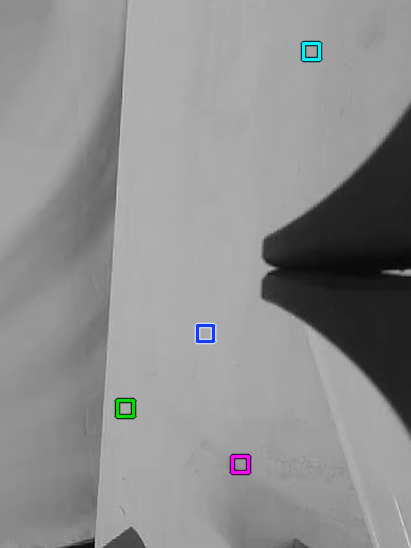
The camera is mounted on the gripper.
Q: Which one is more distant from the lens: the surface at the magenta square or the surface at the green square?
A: surface at the green square
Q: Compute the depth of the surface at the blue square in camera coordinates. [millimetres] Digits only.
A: 513
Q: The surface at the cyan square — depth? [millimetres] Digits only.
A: 409
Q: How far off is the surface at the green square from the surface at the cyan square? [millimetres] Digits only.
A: 405
